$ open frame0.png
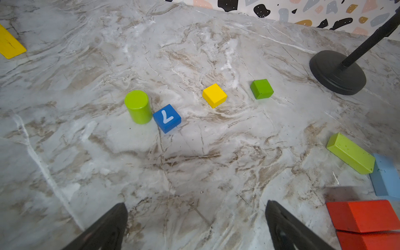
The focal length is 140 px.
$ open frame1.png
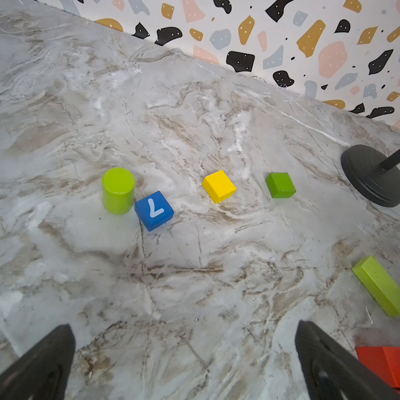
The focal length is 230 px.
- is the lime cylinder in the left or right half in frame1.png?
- left
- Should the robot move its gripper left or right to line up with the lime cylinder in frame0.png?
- left
